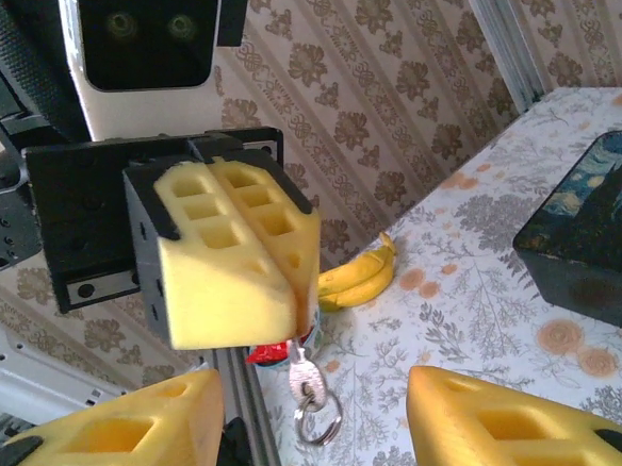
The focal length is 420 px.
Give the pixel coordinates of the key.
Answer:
(304, 376)

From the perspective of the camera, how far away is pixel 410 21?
2.310 ft

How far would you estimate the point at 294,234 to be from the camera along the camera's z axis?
0.404 feet

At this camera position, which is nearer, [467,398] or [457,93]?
[467,398]

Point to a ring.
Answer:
[317,412]

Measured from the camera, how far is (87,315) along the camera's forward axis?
0.702 metres

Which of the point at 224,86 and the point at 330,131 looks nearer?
the point at 224,86

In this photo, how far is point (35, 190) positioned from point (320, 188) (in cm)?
63.5

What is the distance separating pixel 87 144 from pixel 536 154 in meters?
0.647

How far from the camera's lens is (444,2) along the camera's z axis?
27.93 inches

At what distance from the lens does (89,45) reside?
4.74 inches

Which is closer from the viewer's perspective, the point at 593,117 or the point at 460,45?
the point at 593,117

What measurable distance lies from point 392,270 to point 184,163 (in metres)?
0.512

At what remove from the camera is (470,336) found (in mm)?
462

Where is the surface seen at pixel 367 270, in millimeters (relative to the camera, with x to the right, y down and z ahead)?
(80, 53, 589)

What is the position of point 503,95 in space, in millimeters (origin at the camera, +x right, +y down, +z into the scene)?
(371, -267, 797)

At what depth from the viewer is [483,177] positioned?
26.30 inches

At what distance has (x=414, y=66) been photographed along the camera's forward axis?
0.731 m

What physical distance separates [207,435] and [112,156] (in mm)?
98
